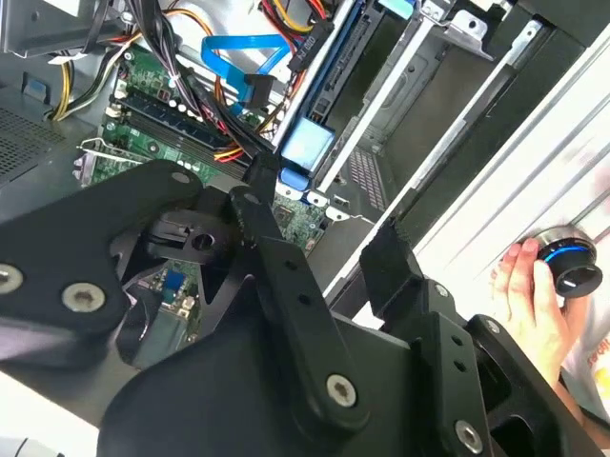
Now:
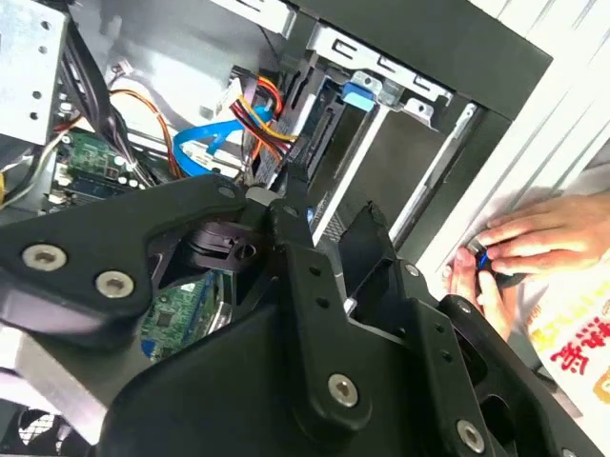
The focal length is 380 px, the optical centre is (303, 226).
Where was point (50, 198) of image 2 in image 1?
[107, 111]
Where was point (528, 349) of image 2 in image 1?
[587, 388]
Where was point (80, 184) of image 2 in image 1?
[134, 100]
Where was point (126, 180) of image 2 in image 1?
[175, 104]
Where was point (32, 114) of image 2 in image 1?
out of view
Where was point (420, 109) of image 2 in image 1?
[471, 25]
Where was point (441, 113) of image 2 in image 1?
[495, 31]
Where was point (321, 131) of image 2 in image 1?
[353, 43]
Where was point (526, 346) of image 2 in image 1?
[585, 383]
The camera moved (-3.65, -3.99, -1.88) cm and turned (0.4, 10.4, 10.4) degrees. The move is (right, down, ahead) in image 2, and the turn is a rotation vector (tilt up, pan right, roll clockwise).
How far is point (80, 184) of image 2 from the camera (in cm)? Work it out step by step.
Same point in image 1: (134, 100)
Lens distortion: small
Corrected for the turn = (134, 100) rotated by (-0.4, -10.4, -10.4) degrees = (21, 132)
Shift in x = 21 - 80 = -59 px
Pixels from centre = 21 - 303 = -282 px
Depth = (focal length × move right - pixels from centre × move ahead) / shift = (380 × (-3.65) - (-282) × (-1.88)) / (-59) = (-1387 - 530.16) / (-59) = -1917.16 / (-59) = 32.5 cm
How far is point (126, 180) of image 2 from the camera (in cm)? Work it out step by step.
Same point in image 1: (175, 104)
Lens distortion: small
Corrected for the turn = (175, 104) rotated by (-0.4, -10.4, -10.4) degrees = (71, 130)
Shift in x = 71 - 126 = -55 px
Pixels from centre = 71 - 303 = -232 px
Depth = (focal length × move right - pixels from centre × move ahead) / shift = (380 × (-3.65) - (-232) × (-1.88)) / (-55) = (-1387 - 436.16) / (-55) = -1823.16 / (-55) = 33.1 cm
